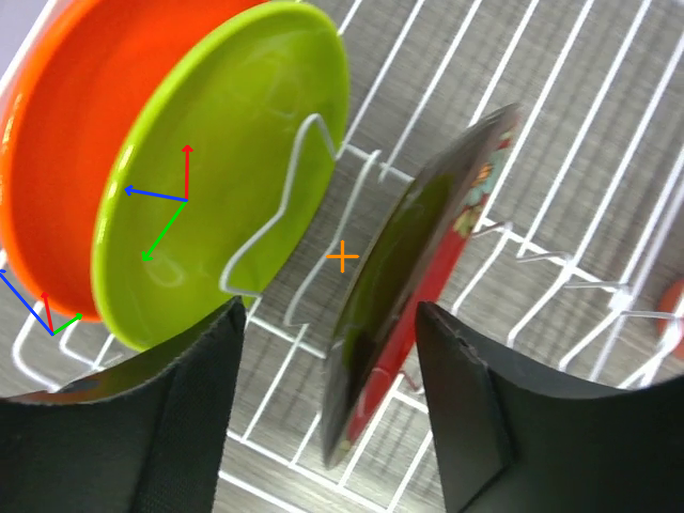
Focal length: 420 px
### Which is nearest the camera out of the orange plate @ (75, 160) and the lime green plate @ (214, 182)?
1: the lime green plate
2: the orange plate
2: the orange plate

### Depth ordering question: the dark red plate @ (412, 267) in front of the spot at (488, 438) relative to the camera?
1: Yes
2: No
2: No

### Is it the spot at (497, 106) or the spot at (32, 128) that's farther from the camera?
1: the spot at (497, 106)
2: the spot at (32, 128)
1: the spot at (497, 106)

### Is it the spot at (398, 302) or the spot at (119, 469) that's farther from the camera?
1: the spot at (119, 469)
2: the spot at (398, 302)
2: the spot at (398, 302)

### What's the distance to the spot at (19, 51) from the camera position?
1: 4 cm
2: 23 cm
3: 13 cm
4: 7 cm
2: 23 cm

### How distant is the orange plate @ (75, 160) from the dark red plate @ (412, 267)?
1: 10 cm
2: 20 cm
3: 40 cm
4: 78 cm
1: 10 cm

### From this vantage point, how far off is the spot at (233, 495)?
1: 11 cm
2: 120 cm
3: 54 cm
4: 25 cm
4: 25 cm

